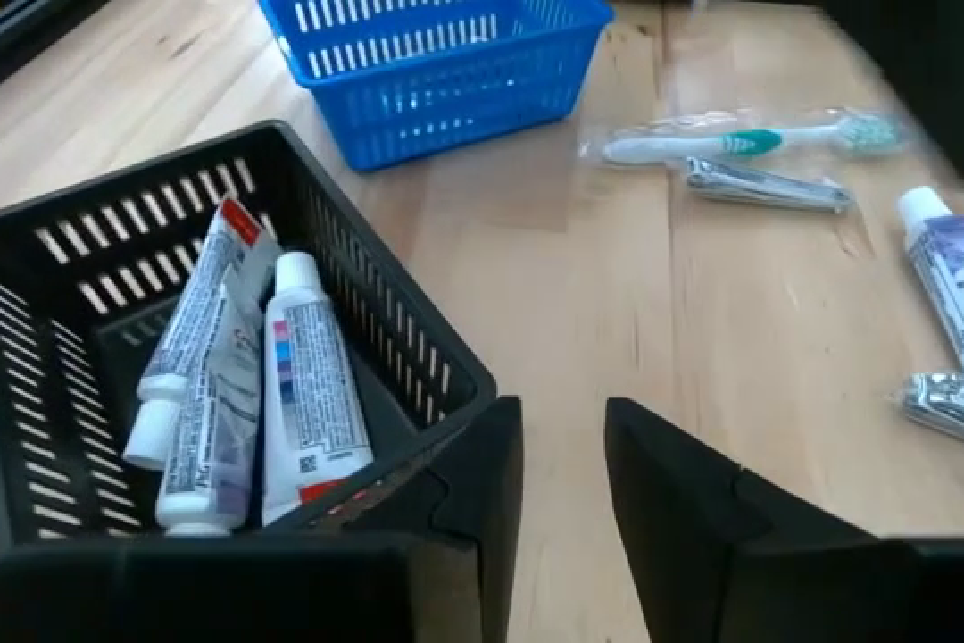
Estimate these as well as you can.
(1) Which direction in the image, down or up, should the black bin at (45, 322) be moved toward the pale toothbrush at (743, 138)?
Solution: up
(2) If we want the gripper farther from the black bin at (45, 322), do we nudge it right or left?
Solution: right
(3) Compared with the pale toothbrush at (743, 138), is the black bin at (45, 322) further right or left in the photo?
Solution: left
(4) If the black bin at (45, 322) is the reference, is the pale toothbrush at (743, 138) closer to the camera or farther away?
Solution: farther
